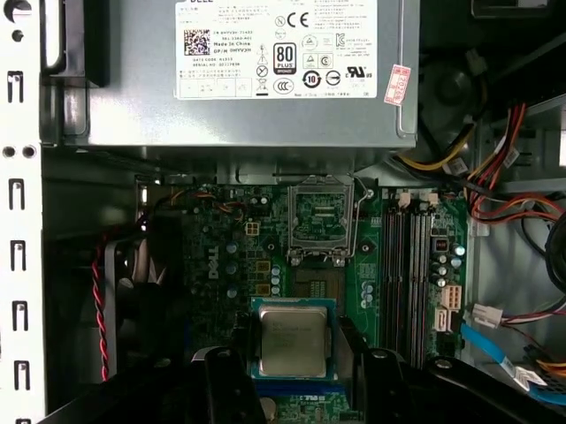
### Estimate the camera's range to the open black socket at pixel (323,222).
277 mm

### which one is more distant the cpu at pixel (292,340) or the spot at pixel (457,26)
The spot at pixel (457,26)

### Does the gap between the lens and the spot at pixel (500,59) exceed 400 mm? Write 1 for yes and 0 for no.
0

